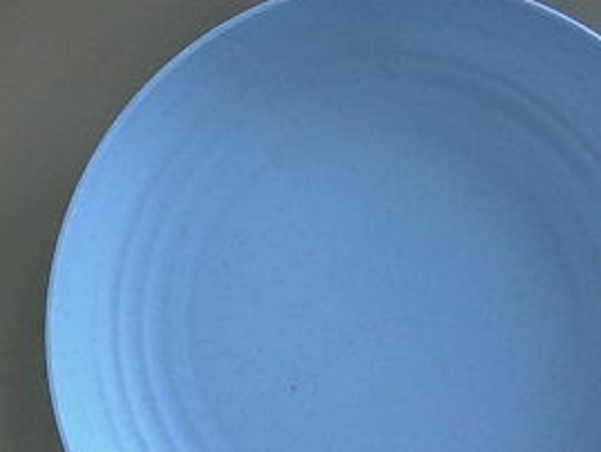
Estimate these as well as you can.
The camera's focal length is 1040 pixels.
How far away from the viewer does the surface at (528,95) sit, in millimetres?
356

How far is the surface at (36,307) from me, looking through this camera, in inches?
13.6

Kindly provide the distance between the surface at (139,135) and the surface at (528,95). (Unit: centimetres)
13.0

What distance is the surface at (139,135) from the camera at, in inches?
12.9

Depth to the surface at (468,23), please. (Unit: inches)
13.6

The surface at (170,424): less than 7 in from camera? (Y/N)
N.

